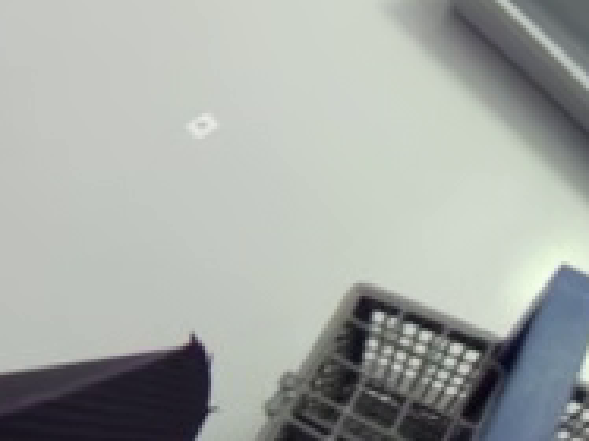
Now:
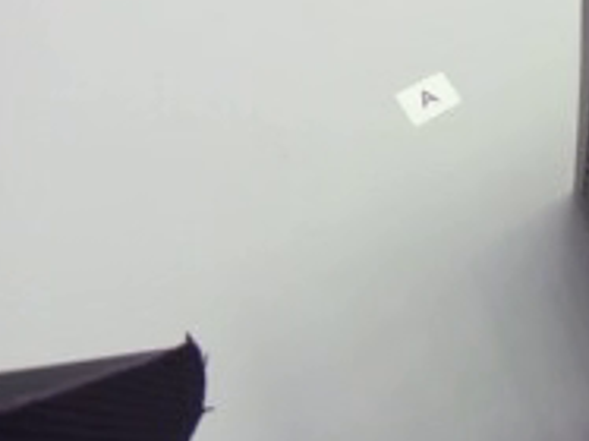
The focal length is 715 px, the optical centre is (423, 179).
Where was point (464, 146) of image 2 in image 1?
out of view
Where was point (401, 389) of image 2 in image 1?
out of view
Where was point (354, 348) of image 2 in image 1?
out of view
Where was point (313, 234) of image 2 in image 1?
out of view
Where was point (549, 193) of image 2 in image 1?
out of view
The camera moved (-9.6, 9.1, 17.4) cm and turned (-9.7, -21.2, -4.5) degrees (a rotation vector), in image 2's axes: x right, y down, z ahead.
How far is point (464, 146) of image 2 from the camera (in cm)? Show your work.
Same point in image 1: out of view, so can't triangulate
Depth by eye: about 23.1 cm
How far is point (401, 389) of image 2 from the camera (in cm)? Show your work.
Same point in image 1: out of view, so can't triangulate
Depth by eye: about 20.3 cm
